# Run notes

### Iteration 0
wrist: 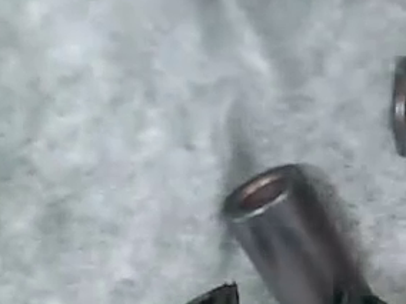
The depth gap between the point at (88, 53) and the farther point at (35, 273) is 2.1 cm.
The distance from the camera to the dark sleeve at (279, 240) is 13.0 cm.
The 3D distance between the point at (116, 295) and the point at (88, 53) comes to 5.9 cm.

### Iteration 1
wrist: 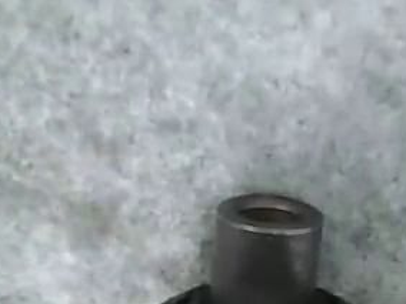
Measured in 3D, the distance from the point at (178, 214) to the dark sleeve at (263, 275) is 2.4 cm.

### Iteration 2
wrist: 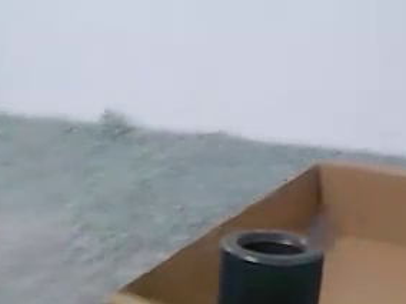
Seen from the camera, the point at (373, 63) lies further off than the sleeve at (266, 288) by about 38.1 cm.
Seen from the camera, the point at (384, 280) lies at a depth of 31.0 cm.
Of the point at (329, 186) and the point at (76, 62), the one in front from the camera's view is the point at (329, 186).
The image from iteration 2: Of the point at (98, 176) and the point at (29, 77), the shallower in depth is the point at (98, 176).
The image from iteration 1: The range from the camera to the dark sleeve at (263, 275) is 10.7 cm.

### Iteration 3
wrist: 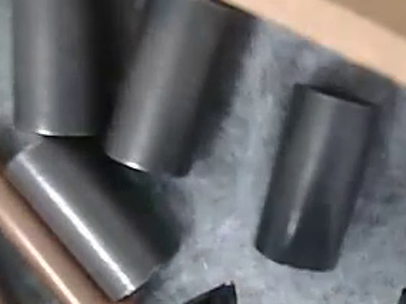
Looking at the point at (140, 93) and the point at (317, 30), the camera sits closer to the point at (317, 30).
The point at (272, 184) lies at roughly 13.8 cm from the camera.
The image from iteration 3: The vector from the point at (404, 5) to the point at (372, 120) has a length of 2.5 cm.
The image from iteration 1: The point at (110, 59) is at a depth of 11.7 cm.
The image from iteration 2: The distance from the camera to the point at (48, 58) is 67.3 cm.
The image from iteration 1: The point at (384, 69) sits 11.2 cm from the camera.
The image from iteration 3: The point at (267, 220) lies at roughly 13.8 cm from the camera.
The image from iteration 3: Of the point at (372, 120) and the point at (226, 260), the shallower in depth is the point at (372, 120).
